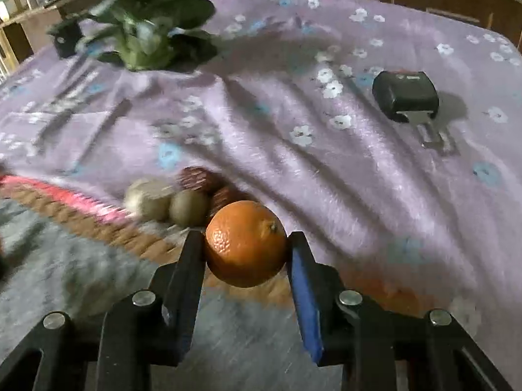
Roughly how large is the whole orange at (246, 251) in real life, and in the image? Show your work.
Actual size ≈ 3.3 cm
Opposite edges: (246, 201), (246, 287)
Size in pixels = 287 - 201 = 86 px
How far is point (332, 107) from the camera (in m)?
0.24
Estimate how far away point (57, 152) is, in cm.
25.4
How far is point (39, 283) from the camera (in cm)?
15.6
